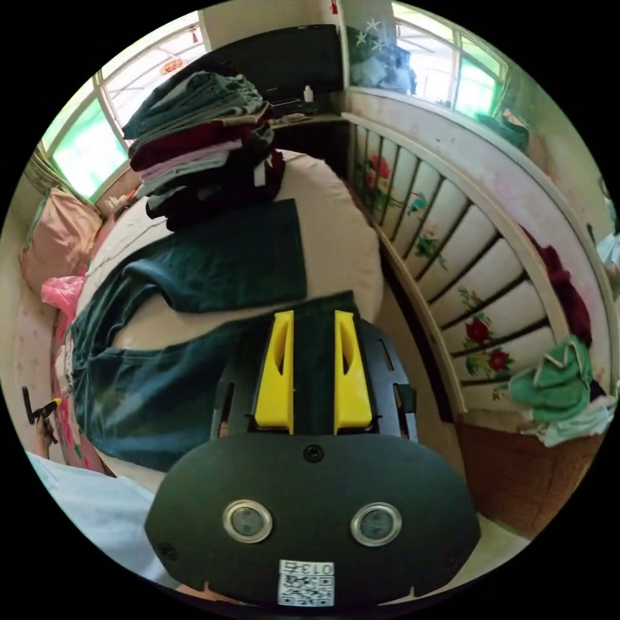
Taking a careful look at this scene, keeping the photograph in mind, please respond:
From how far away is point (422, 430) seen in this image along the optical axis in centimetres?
80.0

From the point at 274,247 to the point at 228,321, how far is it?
15.7cm

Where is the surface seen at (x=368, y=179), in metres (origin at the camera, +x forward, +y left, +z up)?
(0.791, -0.307, 0.735)

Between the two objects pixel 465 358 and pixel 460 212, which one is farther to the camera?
pixel 465 358

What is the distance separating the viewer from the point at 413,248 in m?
0.70

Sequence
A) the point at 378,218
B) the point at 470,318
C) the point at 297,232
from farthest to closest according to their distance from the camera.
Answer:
the point at 378,218, the point at 470,318, the point at 297,232

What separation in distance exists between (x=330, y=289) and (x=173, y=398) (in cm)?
32.5

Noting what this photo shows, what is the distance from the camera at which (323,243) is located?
318 mm

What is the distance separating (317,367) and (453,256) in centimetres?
59.7

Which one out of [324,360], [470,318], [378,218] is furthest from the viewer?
[378,218]

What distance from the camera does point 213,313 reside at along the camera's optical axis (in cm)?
28.8

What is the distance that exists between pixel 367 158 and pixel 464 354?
1.01 meters

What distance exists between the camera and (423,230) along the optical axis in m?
0.58

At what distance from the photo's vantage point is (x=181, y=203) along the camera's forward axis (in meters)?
0.33

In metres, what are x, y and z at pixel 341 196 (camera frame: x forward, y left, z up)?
(0.370, -0.069, 0.278)

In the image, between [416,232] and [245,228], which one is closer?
[245,228]

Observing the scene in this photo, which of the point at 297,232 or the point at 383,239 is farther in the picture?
the point at 383,239

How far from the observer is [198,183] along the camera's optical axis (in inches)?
11.87

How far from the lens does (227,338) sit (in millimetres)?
252

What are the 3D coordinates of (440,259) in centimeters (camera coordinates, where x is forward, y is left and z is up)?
(55.4, -48.0, 20.4)

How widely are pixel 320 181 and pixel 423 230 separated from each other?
454 millimetres

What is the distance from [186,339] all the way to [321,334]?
0.24 m

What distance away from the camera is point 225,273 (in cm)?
30.8
